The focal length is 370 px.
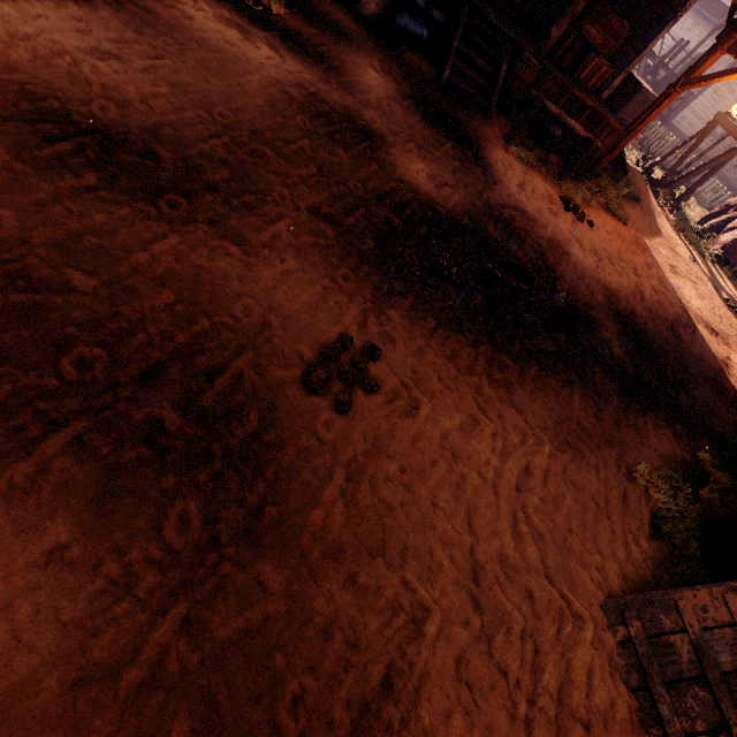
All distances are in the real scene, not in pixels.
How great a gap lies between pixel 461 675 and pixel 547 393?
272cm

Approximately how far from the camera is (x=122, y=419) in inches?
75.3

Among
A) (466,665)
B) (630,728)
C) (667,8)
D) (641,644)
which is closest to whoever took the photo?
(466,665)

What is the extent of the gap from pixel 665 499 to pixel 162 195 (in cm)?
542

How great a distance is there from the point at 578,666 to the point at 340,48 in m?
7.74

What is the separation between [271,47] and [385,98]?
1758 millimetres

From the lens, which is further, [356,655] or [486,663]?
[486,663]

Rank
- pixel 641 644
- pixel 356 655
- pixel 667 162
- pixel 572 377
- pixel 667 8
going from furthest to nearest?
pixel 667 162 > pixel 667 8 > pixel 572 377 > pixel 641 644 > pixel 356 655

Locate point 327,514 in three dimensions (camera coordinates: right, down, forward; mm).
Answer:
(-242, 864, 2186)

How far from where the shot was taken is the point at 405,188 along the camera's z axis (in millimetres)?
4539

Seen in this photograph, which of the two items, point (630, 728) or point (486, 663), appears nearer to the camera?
point (486, 663)

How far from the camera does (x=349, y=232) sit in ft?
11.7

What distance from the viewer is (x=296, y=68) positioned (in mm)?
4613

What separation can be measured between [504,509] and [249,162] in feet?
12.1

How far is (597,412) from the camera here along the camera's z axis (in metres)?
4.23

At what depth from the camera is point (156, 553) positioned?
1.71 m

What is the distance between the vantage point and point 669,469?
4.43m

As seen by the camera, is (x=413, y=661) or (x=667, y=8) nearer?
(x=413, y=661)

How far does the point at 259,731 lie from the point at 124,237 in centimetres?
278

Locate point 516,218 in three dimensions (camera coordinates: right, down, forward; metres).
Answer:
(2.33, -2.37, 5.80)

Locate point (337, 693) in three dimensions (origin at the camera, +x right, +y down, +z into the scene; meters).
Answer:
(-0.15, 1.59, 1.80)

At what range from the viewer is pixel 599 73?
343 inches

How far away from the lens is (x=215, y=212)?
288 cm
